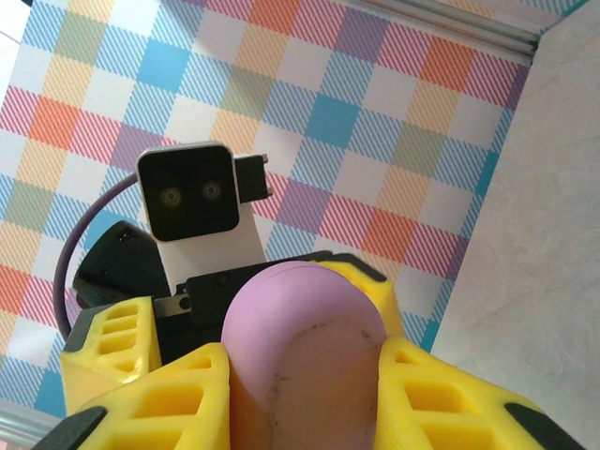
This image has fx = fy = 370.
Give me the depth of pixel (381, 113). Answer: 28.0 inches.
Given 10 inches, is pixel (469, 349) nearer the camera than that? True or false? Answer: False.
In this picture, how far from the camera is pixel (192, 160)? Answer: 6.3 inches.
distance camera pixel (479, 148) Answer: 27.9 inches.
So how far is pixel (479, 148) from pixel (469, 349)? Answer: 15.4 inches.
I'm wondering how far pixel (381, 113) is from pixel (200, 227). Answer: 24.4 inches.
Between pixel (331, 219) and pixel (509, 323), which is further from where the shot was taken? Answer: Pixel (331, 219).
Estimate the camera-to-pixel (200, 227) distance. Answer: 6.7 inches.
